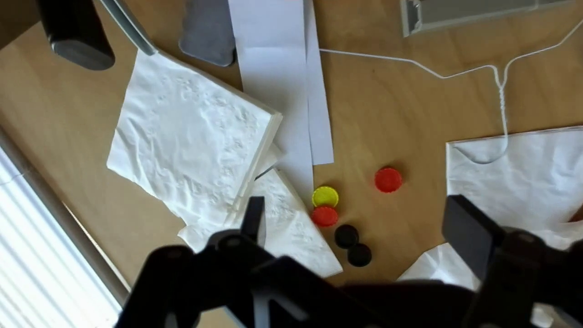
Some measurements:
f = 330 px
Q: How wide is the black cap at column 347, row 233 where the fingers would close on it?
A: Roughly 3.0 centimeters.
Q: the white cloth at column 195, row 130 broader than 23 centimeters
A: No.
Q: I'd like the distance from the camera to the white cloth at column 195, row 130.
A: Roughly 37.8 centimeters.
